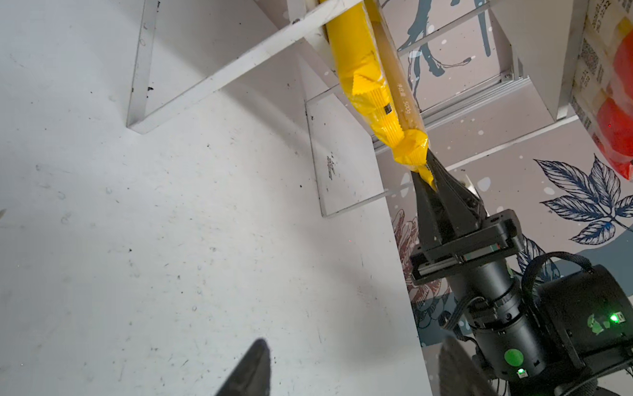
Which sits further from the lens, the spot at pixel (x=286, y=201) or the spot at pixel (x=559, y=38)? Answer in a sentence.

It would be the spot at pixel (x=286, y=201).

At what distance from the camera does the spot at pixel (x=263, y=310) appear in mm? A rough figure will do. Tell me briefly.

Around 326 mm.

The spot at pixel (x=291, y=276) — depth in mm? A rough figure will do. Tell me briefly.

Maybe 379 mm.

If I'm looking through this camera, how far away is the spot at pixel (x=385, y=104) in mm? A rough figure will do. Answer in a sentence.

It's 218 mm away.

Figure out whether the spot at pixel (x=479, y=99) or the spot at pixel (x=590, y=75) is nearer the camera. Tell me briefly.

The spot at pixel (x=590, y=75).

